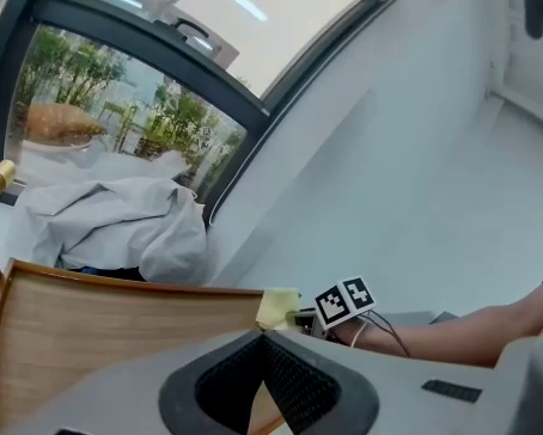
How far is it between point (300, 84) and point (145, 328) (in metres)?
0.801

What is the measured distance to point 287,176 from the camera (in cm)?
52.0

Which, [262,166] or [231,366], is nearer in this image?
[231,366]

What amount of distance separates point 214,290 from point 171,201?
34.7 cm

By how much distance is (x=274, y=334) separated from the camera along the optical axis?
0.298ft

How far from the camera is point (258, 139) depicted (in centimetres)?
63.8

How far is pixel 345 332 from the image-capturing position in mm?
254

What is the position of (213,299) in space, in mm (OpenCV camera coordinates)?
(-124, 174, 348)

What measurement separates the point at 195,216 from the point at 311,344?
0.511 metres

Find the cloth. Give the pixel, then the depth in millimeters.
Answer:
(276,306), 387 millimeters

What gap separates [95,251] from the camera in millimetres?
358

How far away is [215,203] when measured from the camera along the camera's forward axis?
0.707m

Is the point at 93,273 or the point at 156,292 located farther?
the point at 93,273

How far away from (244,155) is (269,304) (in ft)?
1.718

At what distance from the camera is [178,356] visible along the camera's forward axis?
0.060 meters

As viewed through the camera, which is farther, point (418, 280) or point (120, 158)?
point (418, 280)

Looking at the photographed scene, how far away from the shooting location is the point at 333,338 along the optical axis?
26.5 centimetres

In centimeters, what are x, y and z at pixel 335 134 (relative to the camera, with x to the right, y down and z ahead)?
(17.7, -23.2, 47.9)
